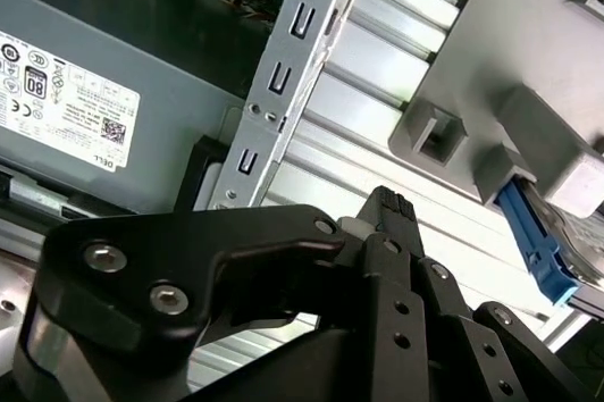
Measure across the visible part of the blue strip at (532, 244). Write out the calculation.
True span ≈ 1.9 cm
Opposite edges: (521, 251), (549, 236)
Apparent span = √((549 − 521)² + (251 − 236)²) = 32 px
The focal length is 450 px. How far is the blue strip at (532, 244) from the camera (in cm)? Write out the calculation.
Distance from the camera = focal length × true span ÷ apparent span = 450 × 1.9 ÷ 32 = 26.7 cm
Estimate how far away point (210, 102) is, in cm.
18.9
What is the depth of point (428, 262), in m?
0.131
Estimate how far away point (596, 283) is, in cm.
23.9
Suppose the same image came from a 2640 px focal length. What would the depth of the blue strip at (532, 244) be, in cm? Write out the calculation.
Distance from the camera = focal length × true span ÷ apparent span = 2640 × 1.9 ÷ 32 = 156.8 cm
